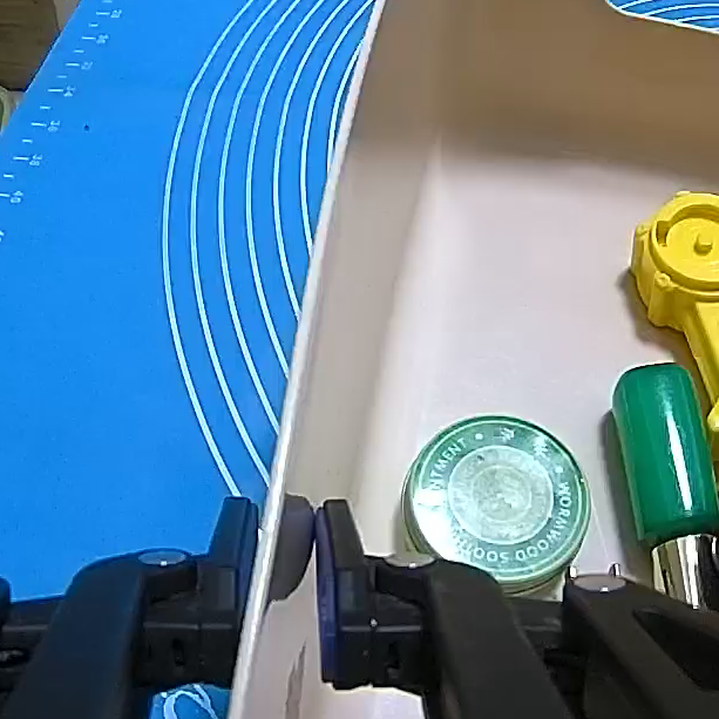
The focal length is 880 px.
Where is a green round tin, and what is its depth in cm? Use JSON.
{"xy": [495, 501], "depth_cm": 21.5}
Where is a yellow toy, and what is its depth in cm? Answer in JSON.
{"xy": [718, 307], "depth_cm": 24.6}
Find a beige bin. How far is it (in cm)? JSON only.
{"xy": [524, 49], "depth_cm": 29.2}
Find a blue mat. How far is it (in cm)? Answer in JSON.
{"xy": [102, 249], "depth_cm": 29.9}
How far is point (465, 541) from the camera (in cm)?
20.9
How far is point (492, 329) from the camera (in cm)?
27.2
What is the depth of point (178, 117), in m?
0.339
